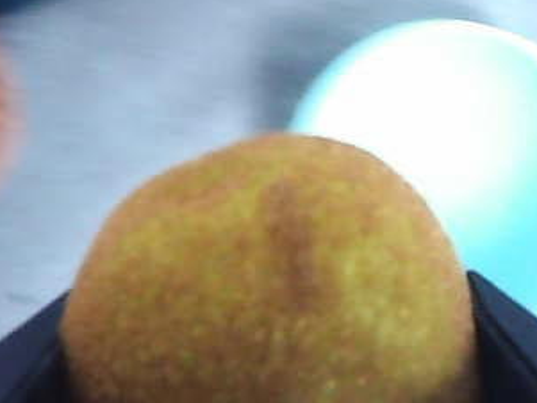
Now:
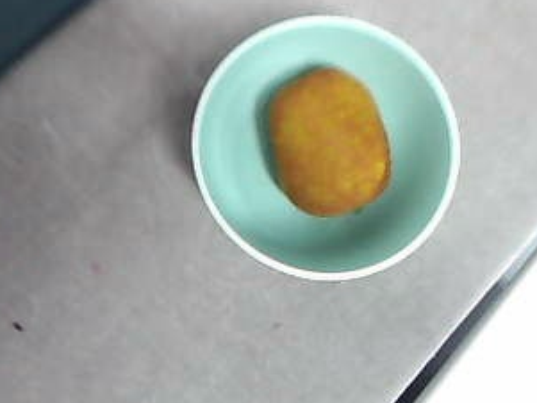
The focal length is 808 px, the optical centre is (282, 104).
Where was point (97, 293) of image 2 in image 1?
hidden
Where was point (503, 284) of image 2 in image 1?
out of view
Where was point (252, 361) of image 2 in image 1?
hidden
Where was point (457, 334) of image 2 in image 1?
out of view
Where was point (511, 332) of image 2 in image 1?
out of view
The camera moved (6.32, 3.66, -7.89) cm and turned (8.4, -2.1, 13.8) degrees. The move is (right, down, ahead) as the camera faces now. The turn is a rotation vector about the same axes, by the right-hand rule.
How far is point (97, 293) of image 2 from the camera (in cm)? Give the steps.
Same point in image 1: hidden, so can't triangulate
Depth by eye ≈ 38.9 cm
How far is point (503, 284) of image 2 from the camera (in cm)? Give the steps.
Same point in image 1: out of view, so can't triangulate
Depth by eye ≈ 41.2 cm
